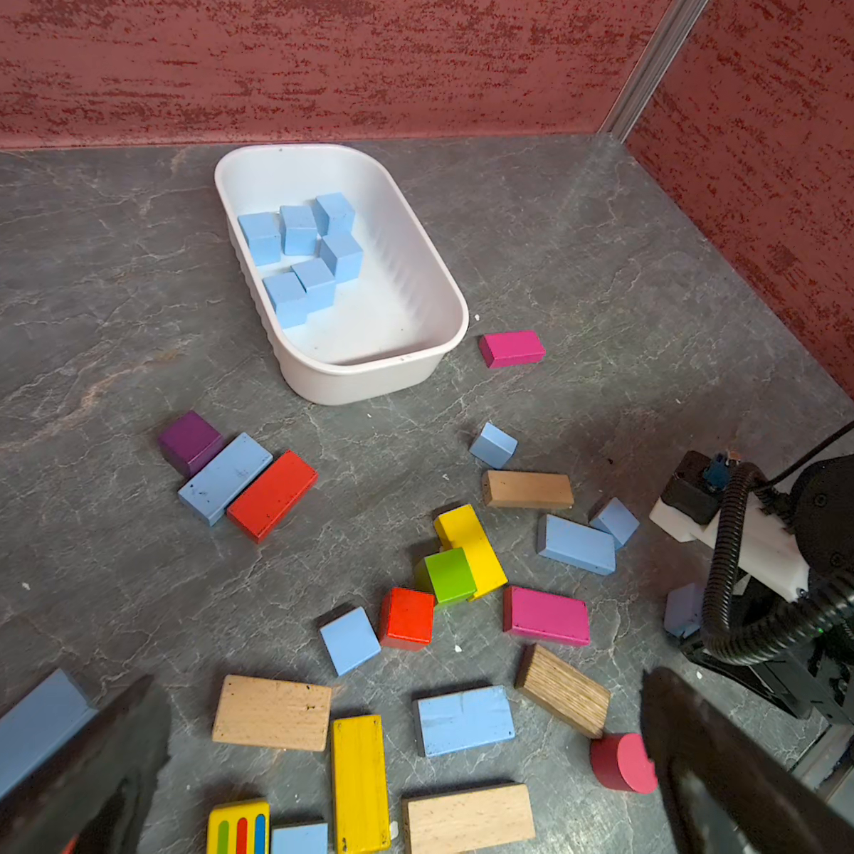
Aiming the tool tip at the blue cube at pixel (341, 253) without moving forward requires 58 mm left and 18 mm up.
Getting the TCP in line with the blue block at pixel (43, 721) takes 185 mm left and 150 mm down.
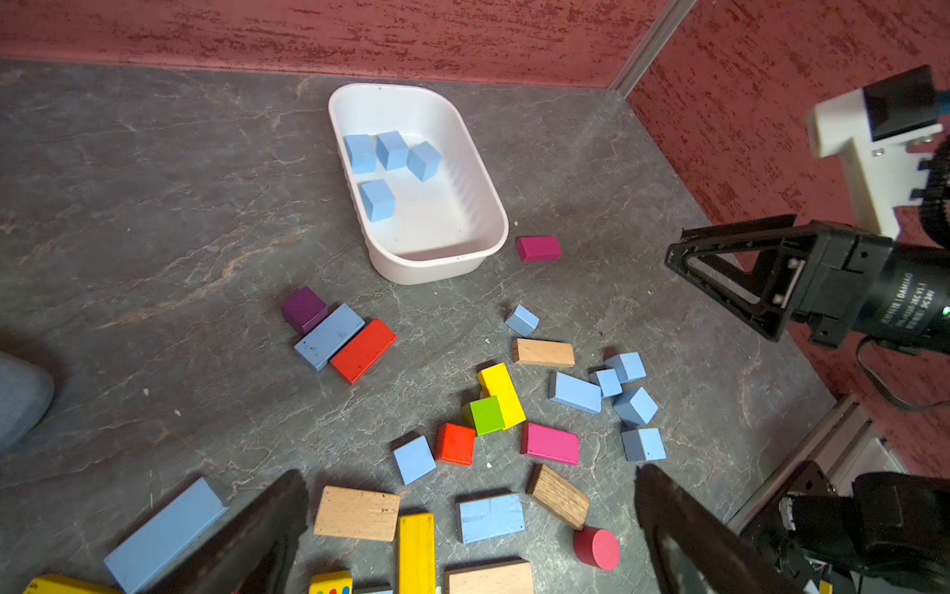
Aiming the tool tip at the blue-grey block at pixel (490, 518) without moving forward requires 17 mm right and 214 mm down.
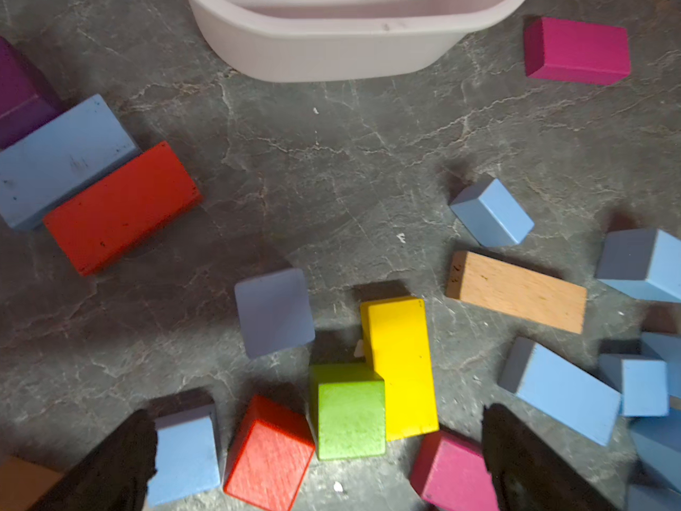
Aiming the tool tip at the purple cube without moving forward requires 126 mm left and 66 mm up.
